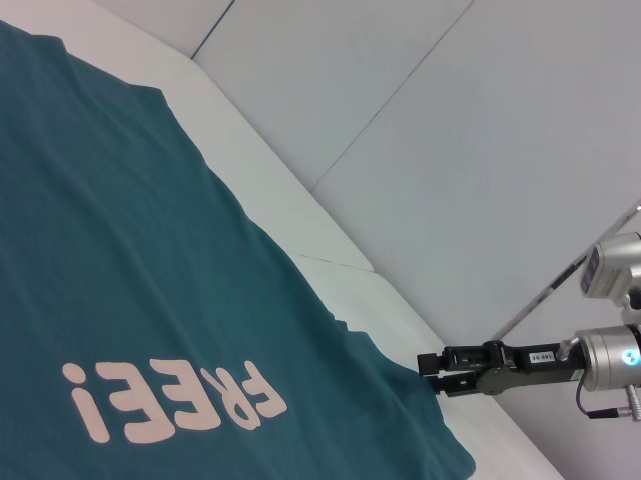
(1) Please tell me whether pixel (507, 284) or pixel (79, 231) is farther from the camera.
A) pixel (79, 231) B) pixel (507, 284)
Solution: B) pixel (507, 284)
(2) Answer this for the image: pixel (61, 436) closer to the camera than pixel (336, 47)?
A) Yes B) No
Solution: A) Yes
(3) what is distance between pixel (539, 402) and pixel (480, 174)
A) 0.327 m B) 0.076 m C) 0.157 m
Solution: A) 0.327 m
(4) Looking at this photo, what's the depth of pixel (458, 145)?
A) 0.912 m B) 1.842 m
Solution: A) 0.912 m
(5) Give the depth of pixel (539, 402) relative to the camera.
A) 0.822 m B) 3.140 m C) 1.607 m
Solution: A) 0.822 m
